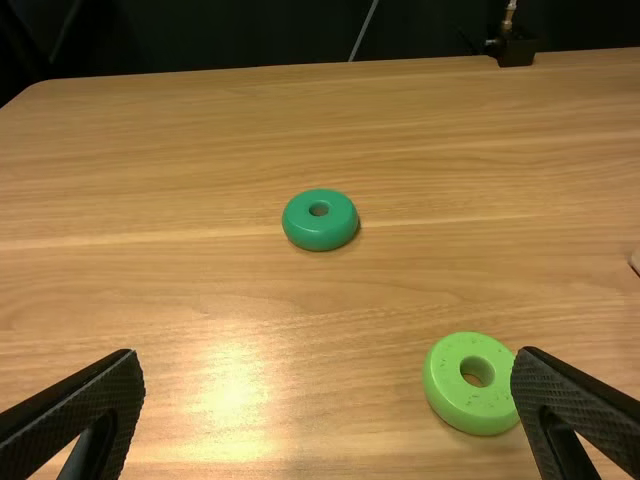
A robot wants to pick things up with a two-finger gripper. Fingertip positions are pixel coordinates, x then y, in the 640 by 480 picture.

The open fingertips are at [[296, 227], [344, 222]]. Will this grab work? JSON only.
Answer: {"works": false, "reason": "too_narrow"}

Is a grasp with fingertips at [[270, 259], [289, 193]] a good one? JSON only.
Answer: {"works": false, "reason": "slips"}

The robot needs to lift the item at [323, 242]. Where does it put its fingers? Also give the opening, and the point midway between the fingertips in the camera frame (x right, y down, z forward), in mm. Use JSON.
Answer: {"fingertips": [[270, 227], [370, 221]], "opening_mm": 78, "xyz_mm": [-2, -10, 306]}

